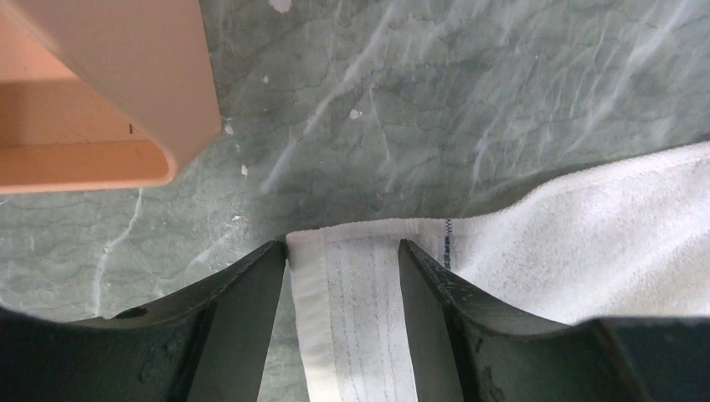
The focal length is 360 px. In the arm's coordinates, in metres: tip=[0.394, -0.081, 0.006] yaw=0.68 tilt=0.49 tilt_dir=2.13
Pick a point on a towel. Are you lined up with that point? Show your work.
Towel: at (595, 250)
Going straight down, the gripper lands at: (338, 241)
Error right in the picture ~ 0.108 m
Error up in the picture ~ -0.003 m
Picture right, in the arm's axes = (cos(yaw), sin(yaw)) = (cos(0.68), sin(0.68)) = (0.778, 0.629)
Picture up, in the arm's axes = (-sin(yaw), cos(yaw)) = (-0.629, 0.778)
Move = error right * picture right + error up * picture up = 0.108 * (0.778, 0.629) + (-0.003) * (-0.629, 0.778) = (0.086, 0.066) m
New position = tip + move = (0.394, -0.081) + (0.086, 0.066) = (0.480, -0.015) m
Distance to move = sqrt(0.086**2 + 0.066**2) = 0.108 m
Lined up (within 0.02 m)? 0.108 >= 0.02, so no
